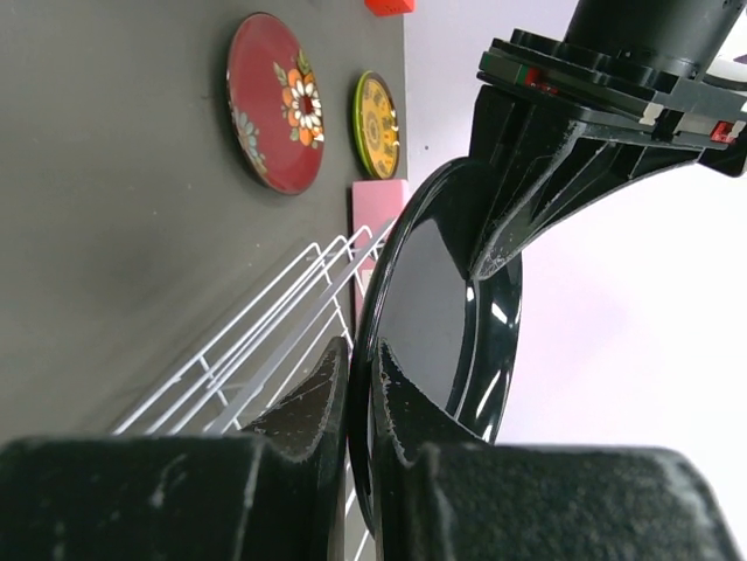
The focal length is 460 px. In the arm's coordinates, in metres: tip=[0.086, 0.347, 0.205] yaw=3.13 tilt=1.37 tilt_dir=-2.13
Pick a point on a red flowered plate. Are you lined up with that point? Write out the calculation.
Red flowered plate: pixel (277, 102)
Spot straight below the gripper: left of the picture
Error right in the picture ≈ 0.213 m
Error up in the picture ≈ 0.226 m
Picture right, in the arm's axes = (cos(yaw), sin(yaw)) = (cos(3.13), sin(3.13)) = (-1.000, 0.012)
Picture up, in the arm's axes = (-sin(yaw), cos(yaw)) = (-0.012, -1.000)
Move = error right × picture right + error up × picture up = 0.213 × (-1.000, 0.012) + 0.226 × (-0.012, -1.000) = (-0.216, -0.223) m
New position = tip + move = (0.086, 0.347) + (-0.216, -0.223) = (-0.130, 0.124) m
Length of the move = √((-0.216)² + (-0.223)²) = 0.310 m
Lined up (within 0.02 m)? 0.310 ≥ 0.02, so no
